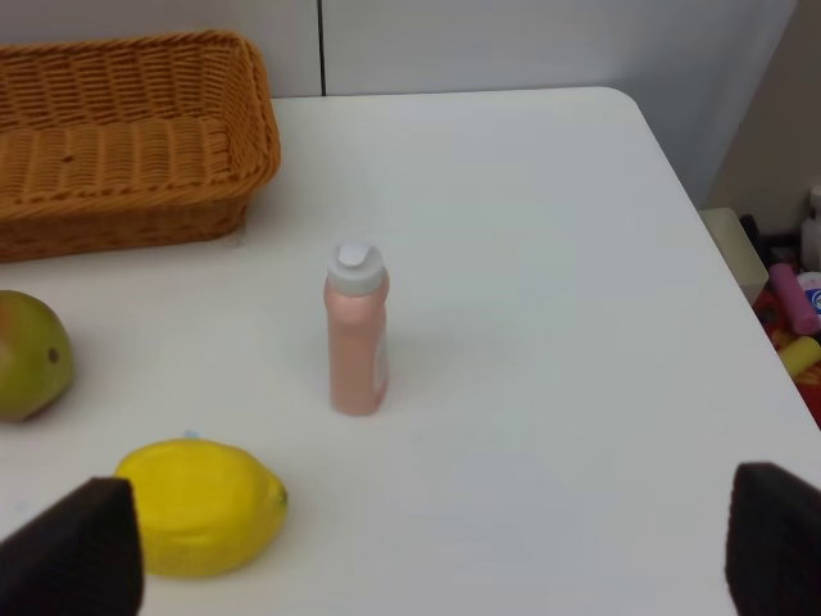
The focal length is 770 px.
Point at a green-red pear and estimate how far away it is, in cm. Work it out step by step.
Location: (28, 353)
Opposite edges: (37, 299), (37, 412)
Span in pixels = 412 - 299 = 113 px
Actual span ≈ 6.1 cm
Distance from the camera = focal length * actual span / span in pixels = 770 * 6.1 / 113 = 41.6 cm
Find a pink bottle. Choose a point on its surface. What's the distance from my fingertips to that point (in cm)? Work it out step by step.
Where the fingertips would meet: at (441, 510), depth ≈ 12.0 cm
Pink bottle: at (357, 331), depth ≈ 40.7 cm
Forward = object depth - fingertip depth = 40.7 - 12.0 = 28.7 cm
Right of the fingertips ≈ -3.3 cm
Down from the fingertips ≈ -2.0 cm
Straight-line distance = sqrt(forward^2 + right^2 + down^2) = sqrt(28.7^2 + (-3.3)^2 + (-2.0)^2) = 29.0 cm
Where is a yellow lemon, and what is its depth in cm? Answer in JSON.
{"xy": [207, 504], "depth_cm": 35.0}
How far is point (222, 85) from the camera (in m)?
0.622
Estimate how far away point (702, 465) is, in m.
0.443
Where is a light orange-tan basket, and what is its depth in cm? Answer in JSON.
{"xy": [130, 143], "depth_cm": 60.7}
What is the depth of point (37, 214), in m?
0.464
